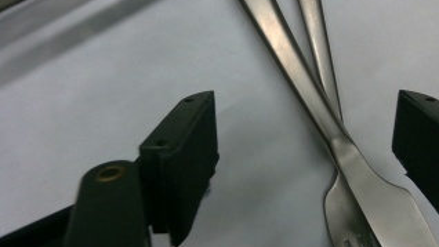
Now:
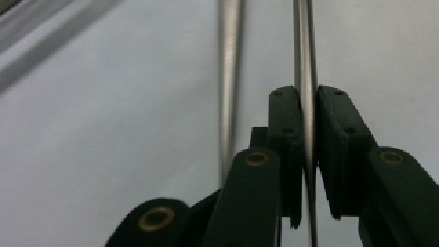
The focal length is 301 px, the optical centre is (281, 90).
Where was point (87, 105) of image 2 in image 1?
[199, 51]
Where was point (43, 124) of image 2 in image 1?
[154, 63]
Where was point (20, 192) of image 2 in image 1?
[123, 127]
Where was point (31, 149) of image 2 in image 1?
[139, 86]
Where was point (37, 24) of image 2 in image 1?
out of view
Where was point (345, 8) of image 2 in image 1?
out of view
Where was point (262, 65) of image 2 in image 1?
[376, 43]
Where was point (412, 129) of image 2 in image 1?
out of view
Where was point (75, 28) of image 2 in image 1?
out of view
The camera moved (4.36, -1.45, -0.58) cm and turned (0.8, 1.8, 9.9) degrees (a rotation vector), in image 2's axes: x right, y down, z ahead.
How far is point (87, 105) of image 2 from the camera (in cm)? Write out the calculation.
In image 1: (199, 51)
Lens distortion: small
Without the rotation = (199, 51) rotated by (-0.8, -1.8, -9.9) degrees = (184, 71)
Parallax in x = 184 - 87 = 97 px
Pixels from centre = 184 - 281 = -97 px
Depth = (focal length * move right - pixels from centre * move ahead) / parallax = (301 * 4.36 - (-97) * (-0.58)) / 97 = (1312.36 - 56.26) / 97 = 1256.1 / 97 = 12.9 cm
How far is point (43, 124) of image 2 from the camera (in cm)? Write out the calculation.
In image 1: (154, 63)
Lens distortion: small
Without the rotation = (154, 63) rotated by (-0.8, -1.8, -9.9) degrees = (140, 90)
Parallax in x = 140 - 43 = 97 px
Pixels from centre = 140 - 281 = -141 px
Depth = (focal length * move right - pixels from centre * move ahead) / parallax = (301 * 4.36 - (-141) * (-0.58)) / 97 = (1312.36 - 81.78) / 97 = 1230.58 / 97 = 12.7 cm
